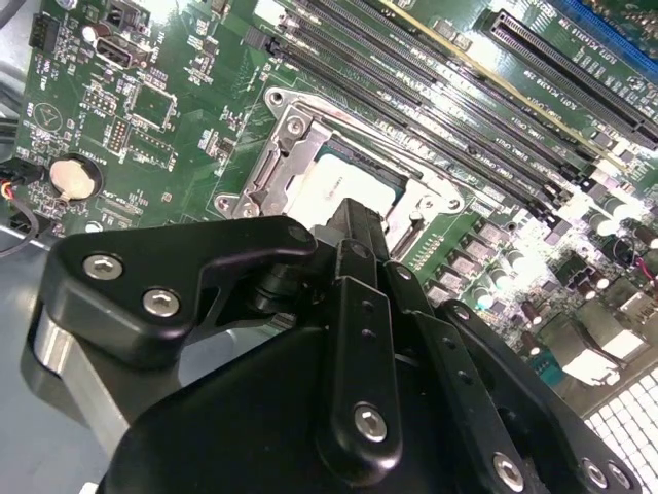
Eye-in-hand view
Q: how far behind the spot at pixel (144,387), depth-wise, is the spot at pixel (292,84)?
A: Approx. 0.105 m
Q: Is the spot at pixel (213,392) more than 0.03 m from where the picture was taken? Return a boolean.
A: True
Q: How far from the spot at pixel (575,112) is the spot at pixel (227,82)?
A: Approx. 0.149 m
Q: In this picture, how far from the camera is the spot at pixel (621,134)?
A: Approx. 0.175 m
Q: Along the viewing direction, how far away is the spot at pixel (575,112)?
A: Approx. 0.172 m
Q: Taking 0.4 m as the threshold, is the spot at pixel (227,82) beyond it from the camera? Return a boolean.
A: False
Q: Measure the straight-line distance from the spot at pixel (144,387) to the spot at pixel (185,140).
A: Approx. 0.142 m
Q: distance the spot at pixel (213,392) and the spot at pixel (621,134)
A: Approx. 0.197 m
